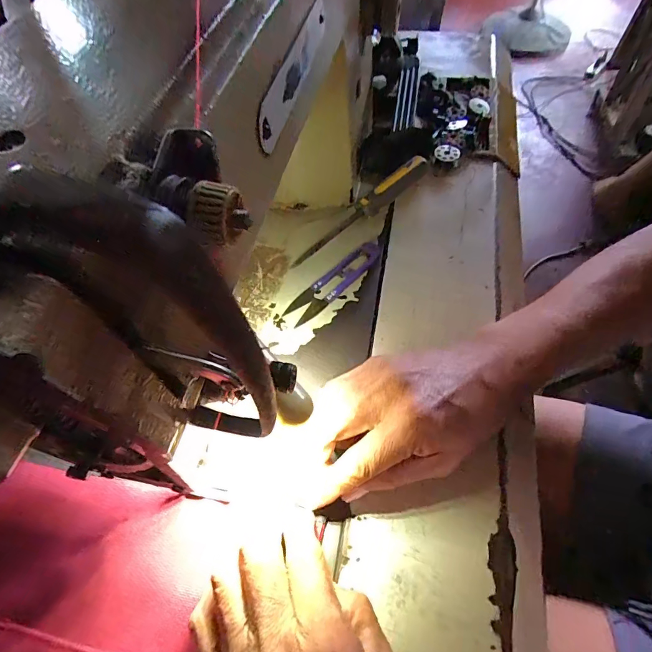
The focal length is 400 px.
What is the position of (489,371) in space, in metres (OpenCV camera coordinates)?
(0.099, 0.028, 0.243)

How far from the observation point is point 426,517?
9.58 inches

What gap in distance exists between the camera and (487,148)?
1.378 feet

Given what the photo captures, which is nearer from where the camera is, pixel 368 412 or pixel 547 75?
pixel 368 412

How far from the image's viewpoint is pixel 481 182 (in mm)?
391

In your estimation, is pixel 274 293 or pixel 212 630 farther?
pixel 274 293

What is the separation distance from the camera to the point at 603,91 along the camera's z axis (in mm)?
1635

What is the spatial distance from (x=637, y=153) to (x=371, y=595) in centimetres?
186.1

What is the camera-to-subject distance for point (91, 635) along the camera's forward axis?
0.213 m

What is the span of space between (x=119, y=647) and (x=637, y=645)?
38.4 centimetres

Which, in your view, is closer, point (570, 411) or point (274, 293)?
point (274, 293)

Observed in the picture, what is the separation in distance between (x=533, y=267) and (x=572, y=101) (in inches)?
38.43

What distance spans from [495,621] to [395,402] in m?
0.128

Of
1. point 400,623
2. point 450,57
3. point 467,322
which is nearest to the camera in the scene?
point 400,623

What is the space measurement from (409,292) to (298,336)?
10.0 centimetres

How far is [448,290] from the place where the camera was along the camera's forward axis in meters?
0.333

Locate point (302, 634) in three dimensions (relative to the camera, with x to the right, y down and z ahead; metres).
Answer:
(-0.010, 0.127, 0.166)

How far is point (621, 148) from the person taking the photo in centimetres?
151.0

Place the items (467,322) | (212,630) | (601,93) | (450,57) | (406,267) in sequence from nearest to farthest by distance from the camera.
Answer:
1. (212,630)
2. (467,322)
3. (406,267)
4. (450,57)
5. (601,93)

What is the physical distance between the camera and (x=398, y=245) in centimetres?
35.6

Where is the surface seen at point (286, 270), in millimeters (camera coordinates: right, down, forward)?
(-35, -48, 351)

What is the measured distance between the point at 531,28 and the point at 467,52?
193.5 cm

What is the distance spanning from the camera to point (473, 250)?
353mm
